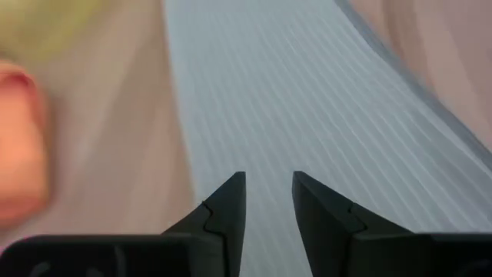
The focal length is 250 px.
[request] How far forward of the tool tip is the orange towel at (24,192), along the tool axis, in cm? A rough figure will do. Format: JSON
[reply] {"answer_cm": 5}
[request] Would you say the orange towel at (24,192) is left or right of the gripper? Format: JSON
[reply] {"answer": "left"}
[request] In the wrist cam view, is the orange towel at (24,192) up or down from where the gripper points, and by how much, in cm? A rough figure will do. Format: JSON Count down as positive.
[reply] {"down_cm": 3}
